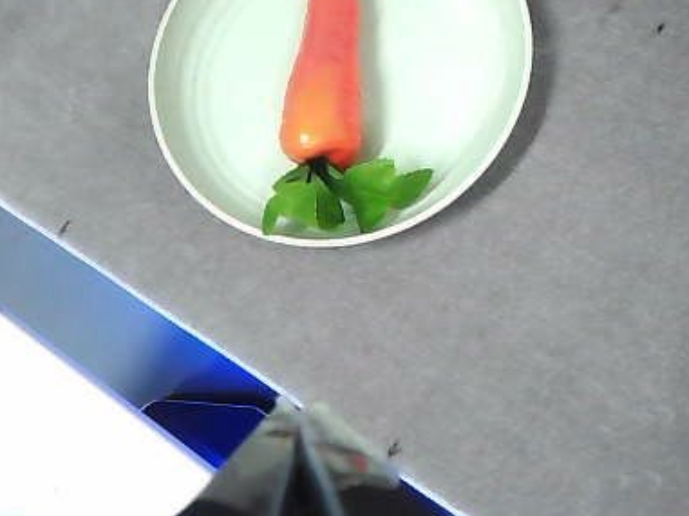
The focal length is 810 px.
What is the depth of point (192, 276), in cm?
43.2
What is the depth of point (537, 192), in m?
0.400
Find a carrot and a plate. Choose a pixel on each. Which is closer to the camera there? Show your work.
Carrot: pixel (319, 134), depth ≈ 39.0 cm
Plate: pixel (443, 6), depth ≈ 43.3 cm
Comparison: 39.0 < 43.3
Answer: carrot
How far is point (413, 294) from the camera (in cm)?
40.2
